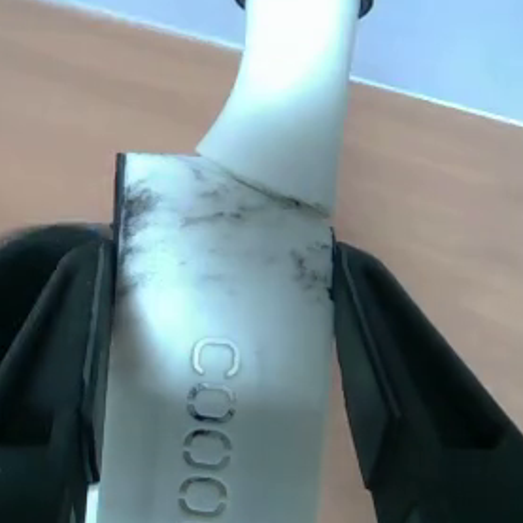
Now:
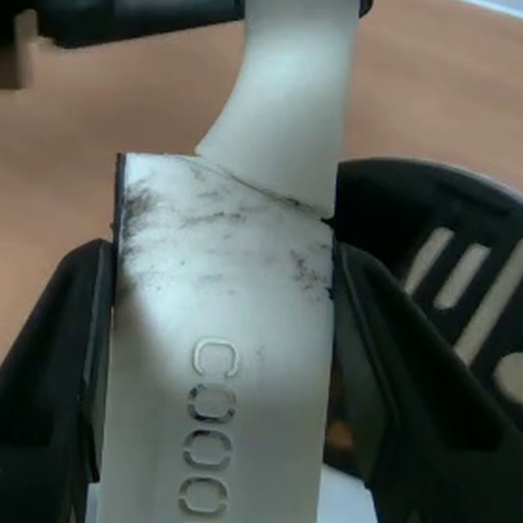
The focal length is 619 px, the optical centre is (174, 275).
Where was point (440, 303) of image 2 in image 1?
hidden
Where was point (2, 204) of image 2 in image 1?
out of view
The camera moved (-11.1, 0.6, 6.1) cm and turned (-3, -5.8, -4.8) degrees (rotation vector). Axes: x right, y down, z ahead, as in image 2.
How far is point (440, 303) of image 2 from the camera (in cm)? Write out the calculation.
Match in image 1: hidden, so can't triangulate
Depth by eye ≈ 23.8 cm
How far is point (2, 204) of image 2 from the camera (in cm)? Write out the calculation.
Match in image 1: out of view, so can't triangulate
Depth by eye ≈ 57.0 cm
